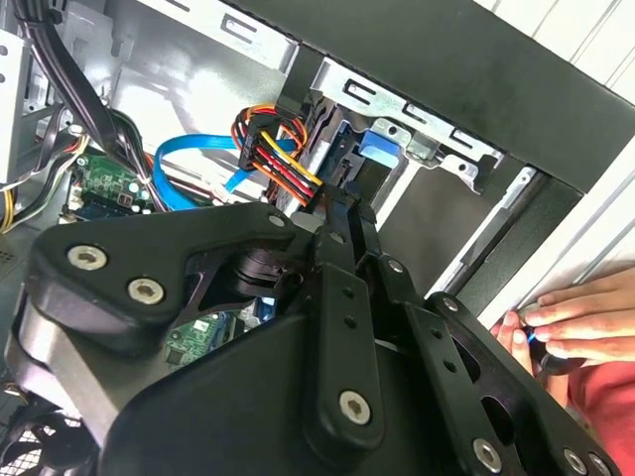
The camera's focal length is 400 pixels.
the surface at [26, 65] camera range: 14.5 cm
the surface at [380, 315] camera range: 10.9 cm
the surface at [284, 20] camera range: 12.9 cm
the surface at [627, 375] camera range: 59.6 cm
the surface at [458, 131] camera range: 15.3 cm
